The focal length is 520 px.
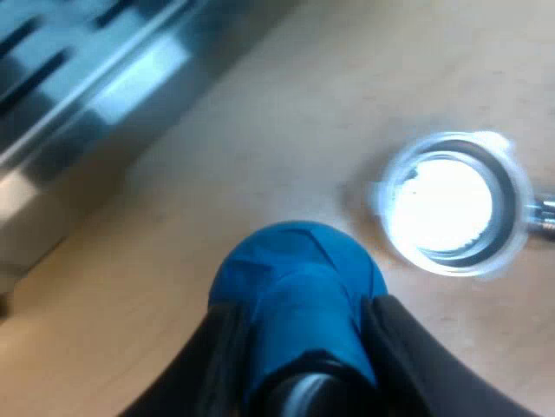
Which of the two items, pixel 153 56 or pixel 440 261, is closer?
pixel 153 56

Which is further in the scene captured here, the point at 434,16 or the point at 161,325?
the point at 434,16

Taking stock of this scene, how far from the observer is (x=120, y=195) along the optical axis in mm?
239

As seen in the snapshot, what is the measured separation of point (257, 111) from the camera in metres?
0.249

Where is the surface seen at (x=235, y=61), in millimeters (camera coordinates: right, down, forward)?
(-23, -76, 249)

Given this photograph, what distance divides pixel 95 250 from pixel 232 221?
6.2cm

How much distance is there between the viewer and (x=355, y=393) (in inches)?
3.33

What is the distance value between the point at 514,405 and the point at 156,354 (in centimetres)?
18.6

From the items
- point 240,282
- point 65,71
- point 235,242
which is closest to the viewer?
point 240,282

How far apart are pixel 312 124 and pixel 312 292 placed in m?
0.154

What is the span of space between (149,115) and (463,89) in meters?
0.151

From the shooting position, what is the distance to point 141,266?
238mm

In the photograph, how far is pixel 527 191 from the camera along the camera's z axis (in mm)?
236

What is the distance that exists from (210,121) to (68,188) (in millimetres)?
71

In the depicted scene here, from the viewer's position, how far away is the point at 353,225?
0.816 ft

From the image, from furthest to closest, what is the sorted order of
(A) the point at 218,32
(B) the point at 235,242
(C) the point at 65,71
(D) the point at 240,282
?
(B) the point at 235,242 > (A) the point at 218,32 > (C) the point at 65,71 > (D) the point at 240,282

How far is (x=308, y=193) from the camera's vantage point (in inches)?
9.76

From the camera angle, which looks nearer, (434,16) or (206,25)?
(206,25)

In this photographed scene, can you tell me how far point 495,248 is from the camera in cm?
23.2

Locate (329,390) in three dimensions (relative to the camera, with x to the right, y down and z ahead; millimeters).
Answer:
(7, 26, 82)

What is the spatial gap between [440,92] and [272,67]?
8.3 centimetres

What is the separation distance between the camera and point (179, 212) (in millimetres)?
241

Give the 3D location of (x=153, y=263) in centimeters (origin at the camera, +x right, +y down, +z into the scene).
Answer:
(-5.9, 1.9, 23.8)
